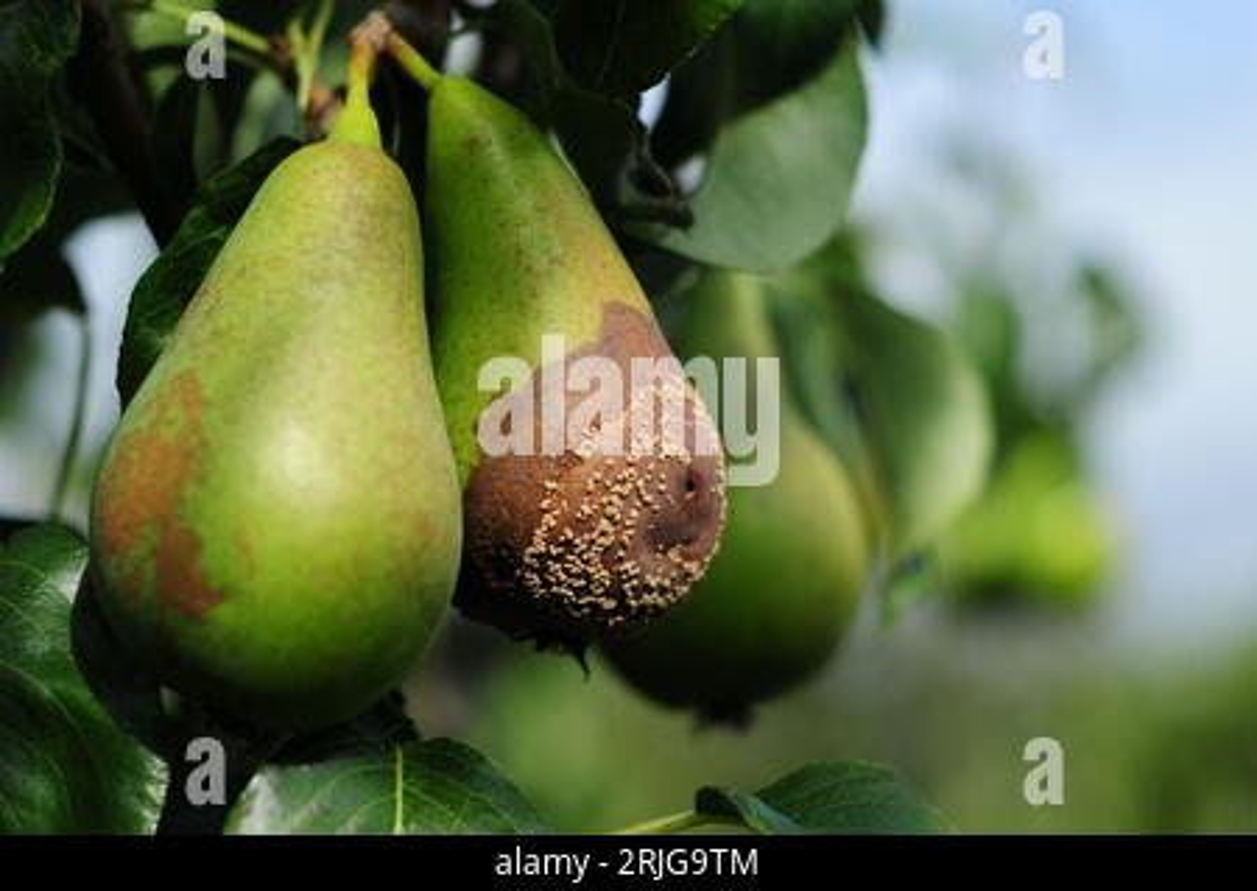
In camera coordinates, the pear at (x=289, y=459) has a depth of 49.2 cm.
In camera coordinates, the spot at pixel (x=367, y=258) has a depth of 52.4 cm.
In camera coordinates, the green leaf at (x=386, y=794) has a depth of 53.3 cm.
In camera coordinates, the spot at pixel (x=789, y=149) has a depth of 65.8 cm.
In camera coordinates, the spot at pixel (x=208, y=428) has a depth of 49.8 cm.
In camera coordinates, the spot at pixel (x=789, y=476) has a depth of 69.6 cm.
